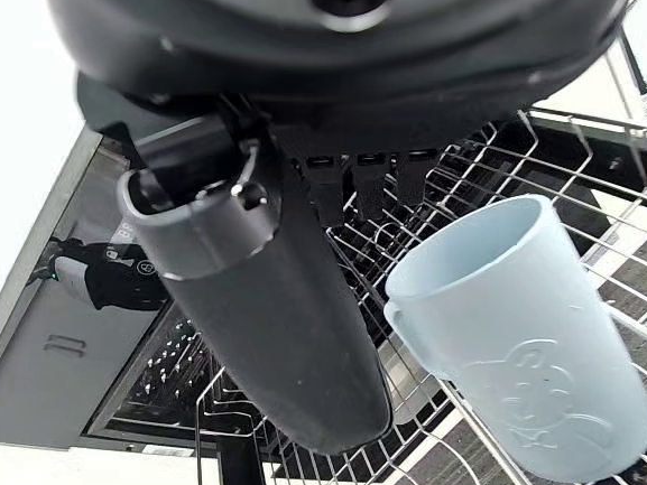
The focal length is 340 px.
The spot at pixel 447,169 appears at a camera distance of 37.6 cm.
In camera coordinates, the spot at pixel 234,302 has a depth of 6.2 cm.
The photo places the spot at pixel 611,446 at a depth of 11.8 cm.
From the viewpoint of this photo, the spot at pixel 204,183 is 5.7 cm away.
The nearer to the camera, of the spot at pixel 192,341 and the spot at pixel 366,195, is the spot at pixel 366,195.
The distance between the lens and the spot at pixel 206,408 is 39.4 cm.
